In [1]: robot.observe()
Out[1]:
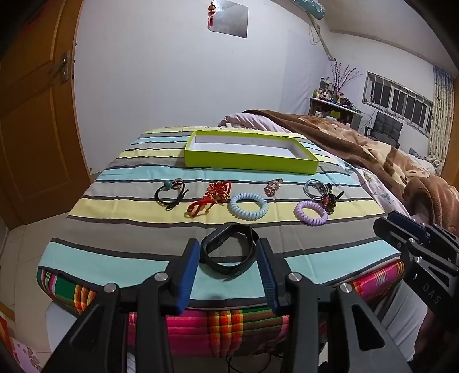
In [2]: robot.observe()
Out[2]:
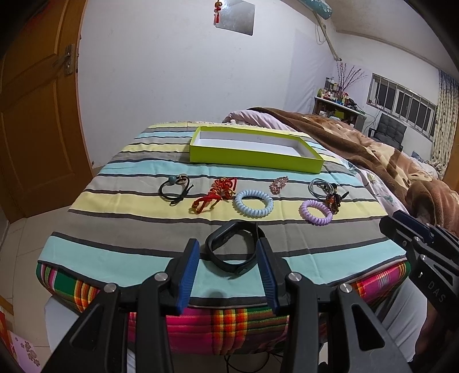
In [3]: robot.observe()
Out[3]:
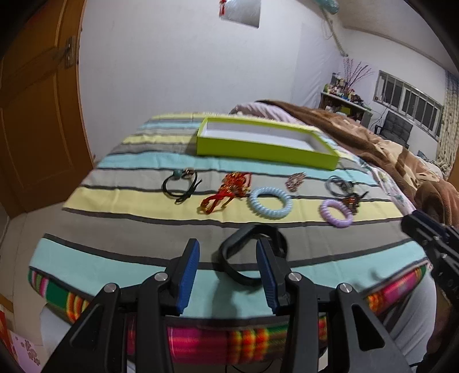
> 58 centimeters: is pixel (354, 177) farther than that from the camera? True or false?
False.
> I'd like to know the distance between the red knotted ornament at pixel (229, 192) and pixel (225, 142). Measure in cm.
10.4 centimeters.
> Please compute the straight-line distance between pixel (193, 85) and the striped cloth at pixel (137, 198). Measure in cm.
129.4 centimeters.
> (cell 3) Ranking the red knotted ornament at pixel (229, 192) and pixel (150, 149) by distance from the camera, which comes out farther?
Pixel (150, 149).
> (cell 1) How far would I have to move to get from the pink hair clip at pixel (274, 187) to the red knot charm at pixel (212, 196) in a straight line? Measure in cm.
10.9 centimeters.
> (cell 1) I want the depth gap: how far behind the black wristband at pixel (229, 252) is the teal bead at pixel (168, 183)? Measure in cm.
8.6 centimeters.
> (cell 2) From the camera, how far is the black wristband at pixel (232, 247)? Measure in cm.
18.2 centimeters.
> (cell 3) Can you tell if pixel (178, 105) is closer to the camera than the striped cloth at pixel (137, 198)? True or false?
False.
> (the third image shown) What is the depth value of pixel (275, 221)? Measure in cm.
19.1 centimeters.
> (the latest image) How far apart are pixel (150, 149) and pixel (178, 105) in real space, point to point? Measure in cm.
111.9 centimeters.
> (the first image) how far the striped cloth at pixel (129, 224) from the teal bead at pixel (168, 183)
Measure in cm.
9.3 centimeters.
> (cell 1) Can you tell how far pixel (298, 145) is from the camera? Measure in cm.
42.4 centimeters.
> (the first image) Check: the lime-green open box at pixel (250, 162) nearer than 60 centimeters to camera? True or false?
True.
